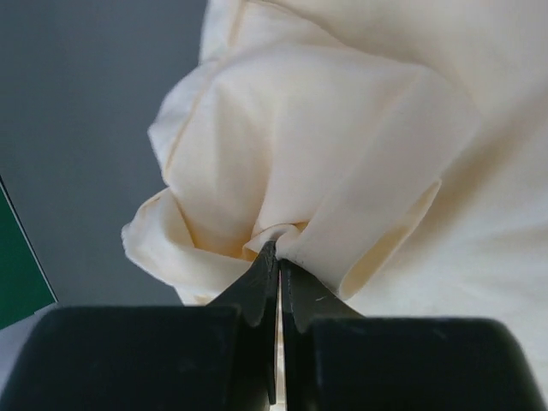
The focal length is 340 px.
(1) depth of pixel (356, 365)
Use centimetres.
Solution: 3.1 centimetres.
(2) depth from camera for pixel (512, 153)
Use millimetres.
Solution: 114 millimetres.
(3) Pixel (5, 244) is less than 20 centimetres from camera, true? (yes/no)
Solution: No.
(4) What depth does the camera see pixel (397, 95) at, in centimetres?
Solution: 12.1 centimetres.
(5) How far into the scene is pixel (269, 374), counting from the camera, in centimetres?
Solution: 6.4 centimetres.
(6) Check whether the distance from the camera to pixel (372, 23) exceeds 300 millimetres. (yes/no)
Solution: No.
